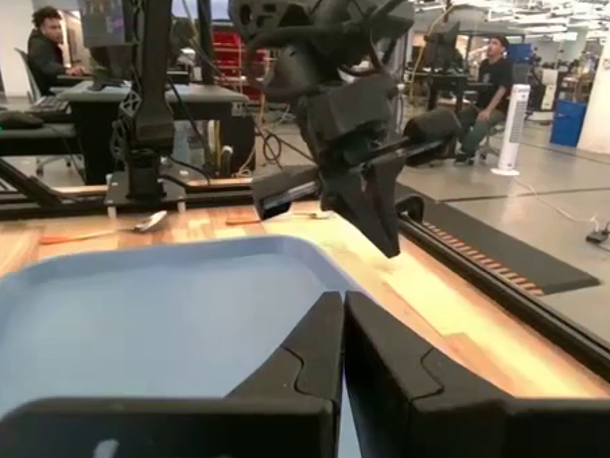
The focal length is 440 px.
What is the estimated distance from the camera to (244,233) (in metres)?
0.648

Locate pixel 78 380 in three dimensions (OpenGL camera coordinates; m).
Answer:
(-0.181, -0.121, -0.342)

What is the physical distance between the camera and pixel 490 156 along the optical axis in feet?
16.299

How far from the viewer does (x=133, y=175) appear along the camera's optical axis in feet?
2.274

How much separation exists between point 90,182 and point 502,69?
447.8 centimetres

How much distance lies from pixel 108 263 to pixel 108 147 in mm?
655

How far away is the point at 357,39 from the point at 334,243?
324 millimetres

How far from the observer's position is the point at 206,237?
62.7 cm

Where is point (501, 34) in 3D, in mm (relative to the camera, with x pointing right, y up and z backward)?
(2005, 1984, -4504)

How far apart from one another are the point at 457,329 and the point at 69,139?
3.267ft

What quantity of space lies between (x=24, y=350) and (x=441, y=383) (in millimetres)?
418

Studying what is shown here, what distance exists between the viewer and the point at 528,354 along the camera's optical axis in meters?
0.392

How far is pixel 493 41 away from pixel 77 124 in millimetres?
4521

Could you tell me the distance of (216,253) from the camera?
0.552 meters

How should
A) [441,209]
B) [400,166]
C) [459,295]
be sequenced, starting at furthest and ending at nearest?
1. [441,209]
2. [459,295]
3. [400,166]

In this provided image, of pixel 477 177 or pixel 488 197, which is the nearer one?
pixel 488 197

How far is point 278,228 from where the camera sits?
67.3 cm

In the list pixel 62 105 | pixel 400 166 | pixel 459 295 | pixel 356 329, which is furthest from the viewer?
pixel 62 105

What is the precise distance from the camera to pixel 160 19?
1.929 feet

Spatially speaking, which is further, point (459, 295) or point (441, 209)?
point (441, 209)

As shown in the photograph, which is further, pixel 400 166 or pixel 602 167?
pixel 602 167

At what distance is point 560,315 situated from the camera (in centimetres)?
43.1

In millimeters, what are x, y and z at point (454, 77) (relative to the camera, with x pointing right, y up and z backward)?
(1504, 1524, -4445)
